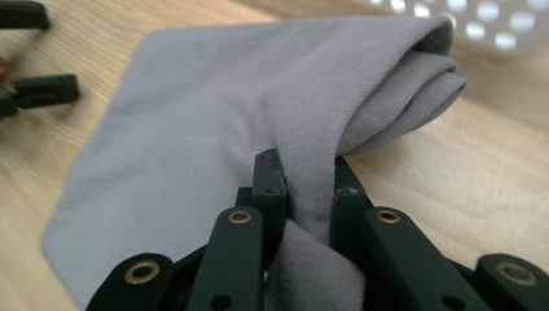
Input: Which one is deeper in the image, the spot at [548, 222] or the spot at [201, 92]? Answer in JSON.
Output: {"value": "spot at [201, 92]"}
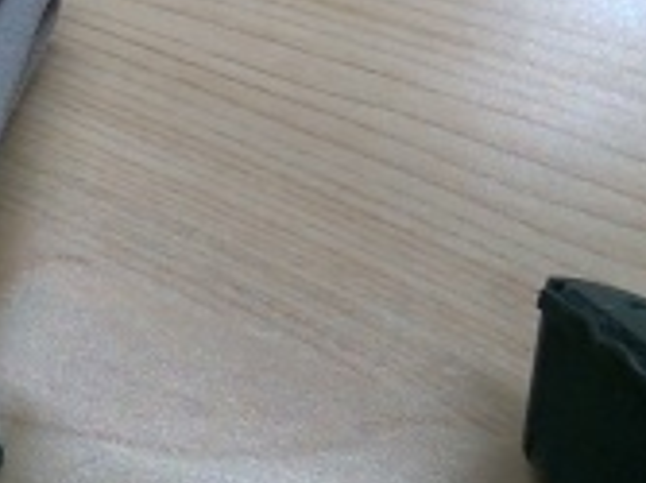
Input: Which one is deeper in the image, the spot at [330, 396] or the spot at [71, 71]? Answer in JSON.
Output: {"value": "spot at [71, 71]"}
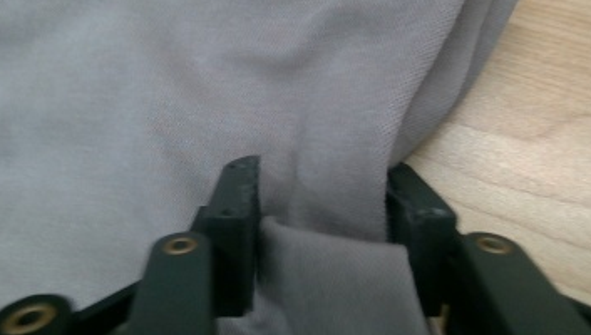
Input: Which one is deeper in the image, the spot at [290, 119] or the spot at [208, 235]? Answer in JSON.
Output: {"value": "spot at [290, 119]"}
